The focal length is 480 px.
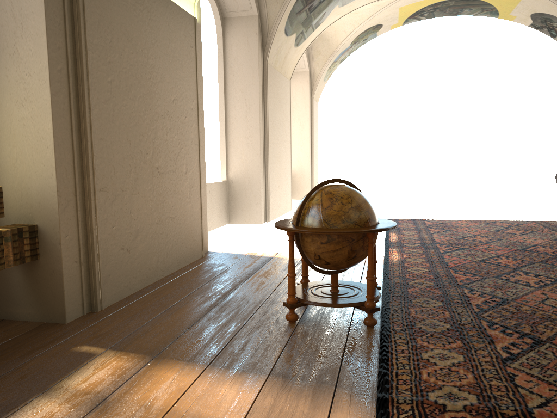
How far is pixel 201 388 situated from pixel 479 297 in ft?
11.8

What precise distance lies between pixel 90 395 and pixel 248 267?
13.7ft

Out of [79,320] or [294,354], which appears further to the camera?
[79,320]

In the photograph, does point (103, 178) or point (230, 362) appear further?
point (103, 178)

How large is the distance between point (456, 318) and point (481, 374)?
1325 millimetres

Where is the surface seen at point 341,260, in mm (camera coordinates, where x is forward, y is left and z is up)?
(4796, -630, -421)

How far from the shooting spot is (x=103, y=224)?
17.8ft

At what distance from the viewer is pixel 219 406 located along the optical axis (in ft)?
10.7

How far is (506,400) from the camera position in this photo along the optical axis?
3.22 metres

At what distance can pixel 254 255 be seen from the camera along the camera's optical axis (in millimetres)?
8426

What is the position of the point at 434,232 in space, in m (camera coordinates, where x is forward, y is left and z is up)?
(10.59, -3.42, -0.31)

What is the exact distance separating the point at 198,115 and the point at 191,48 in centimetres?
106

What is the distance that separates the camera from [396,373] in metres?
3.65

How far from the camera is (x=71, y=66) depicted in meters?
5.00

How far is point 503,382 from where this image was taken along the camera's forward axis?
3.49 meters

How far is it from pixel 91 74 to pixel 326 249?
10.3 ft

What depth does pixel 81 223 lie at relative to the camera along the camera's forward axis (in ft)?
17.1

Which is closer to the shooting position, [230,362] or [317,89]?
[230,362]

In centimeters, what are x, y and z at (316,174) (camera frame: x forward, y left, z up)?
(2130, -167, 195)

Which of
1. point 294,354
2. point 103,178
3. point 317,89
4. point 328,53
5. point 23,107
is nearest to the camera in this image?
point 294,354

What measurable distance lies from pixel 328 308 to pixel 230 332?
1251 millimetres

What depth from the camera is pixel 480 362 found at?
382 centimetres

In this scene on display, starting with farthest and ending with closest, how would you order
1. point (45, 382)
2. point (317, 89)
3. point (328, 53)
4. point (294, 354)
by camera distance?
point (317, 89)
point (328, 53)
point (294, 354)
point (45, 382)
